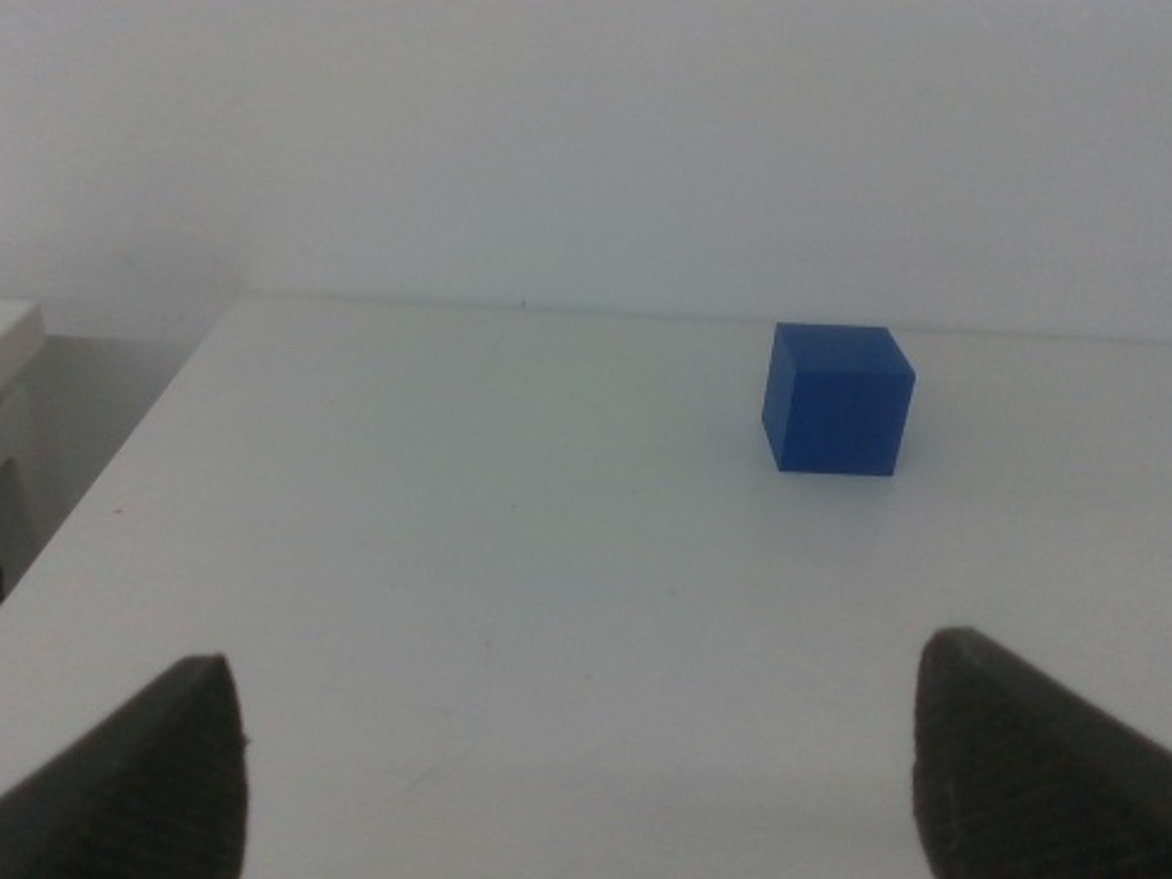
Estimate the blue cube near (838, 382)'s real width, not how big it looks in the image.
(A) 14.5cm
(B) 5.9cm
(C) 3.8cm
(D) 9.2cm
B
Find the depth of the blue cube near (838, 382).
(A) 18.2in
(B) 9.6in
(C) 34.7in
A
